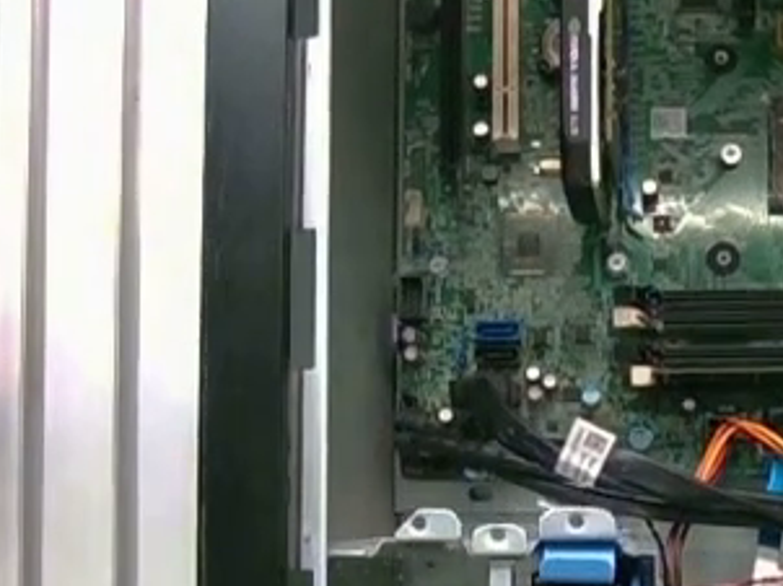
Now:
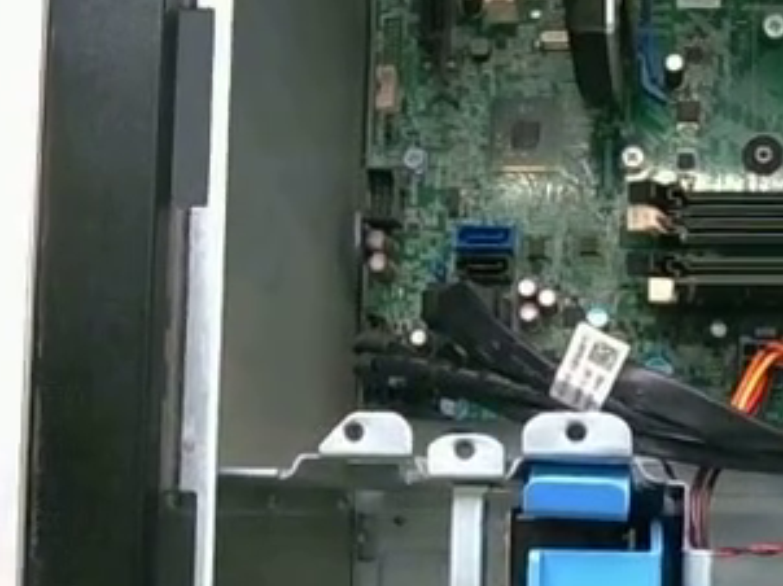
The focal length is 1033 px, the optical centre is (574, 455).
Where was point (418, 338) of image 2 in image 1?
[445, 416]
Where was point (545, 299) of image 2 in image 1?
[548, 382]
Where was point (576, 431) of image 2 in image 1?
[577, 520]
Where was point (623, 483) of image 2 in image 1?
[610, 557]
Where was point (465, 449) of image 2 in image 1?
[498, 534]
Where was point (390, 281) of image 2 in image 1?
[420, 365]
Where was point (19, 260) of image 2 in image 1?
[107, 348]
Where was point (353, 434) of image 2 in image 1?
[419, 524]
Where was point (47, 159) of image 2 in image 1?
[204, 341]
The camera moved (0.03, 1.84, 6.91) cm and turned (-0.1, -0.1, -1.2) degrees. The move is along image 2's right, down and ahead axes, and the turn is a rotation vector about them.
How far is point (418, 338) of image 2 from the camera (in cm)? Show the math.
Match in image 1: (445, 416)
Lens distortion: small
With the camera's turn undone = (445, 416) rotated by (0.1, 0.1, 1.2) degrees = (448, 412)
Shift in y = 412 - 338 = 74 px
Pixels from centre = 412 - 455 = -43 px
Depth = (focal length × move down - pixels from centre × move ahead) / shift = (1033 × 1.84 - (-43) × 6.91) / 74 = (1900.72 - (-297.13)) / 74 = 2197.85 / 74 = 29.7 cm
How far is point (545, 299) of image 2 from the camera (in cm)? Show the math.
Match in image 1: (548, 382)
Lens distortion: small
With the camera's turn undone = (548, 382) rotated by (0.1, 0.1, 1.2) degrees = (551, 380)
Shift in y = 380 - 299 = 81 px
Pixels from centre = 380 - 455 = -75 px
Depth = (focal length × move down - pixels from centre × move ahead) / shift = (1033 × 1.84 - (-75) × 6.91) / 81 = (1900.72 - (-518.25)) / 81 = 2418.97 / 81 = 29.9 cm
